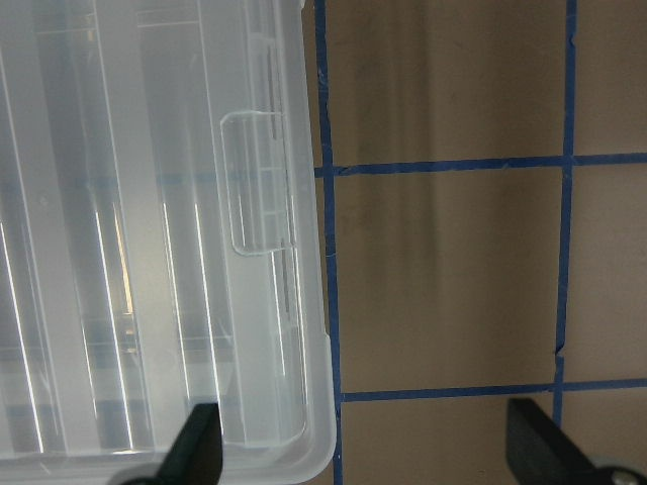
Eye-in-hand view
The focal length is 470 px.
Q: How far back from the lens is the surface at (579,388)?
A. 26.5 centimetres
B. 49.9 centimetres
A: B
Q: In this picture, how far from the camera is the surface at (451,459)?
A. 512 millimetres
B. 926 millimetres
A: A
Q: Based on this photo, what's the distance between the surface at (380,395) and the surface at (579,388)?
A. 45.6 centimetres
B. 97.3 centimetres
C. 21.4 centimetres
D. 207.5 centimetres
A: C
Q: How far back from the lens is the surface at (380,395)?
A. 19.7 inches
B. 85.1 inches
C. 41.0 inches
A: A
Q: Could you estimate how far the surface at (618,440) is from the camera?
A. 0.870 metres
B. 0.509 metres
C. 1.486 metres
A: B
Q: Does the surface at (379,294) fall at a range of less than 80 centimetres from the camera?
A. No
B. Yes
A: B
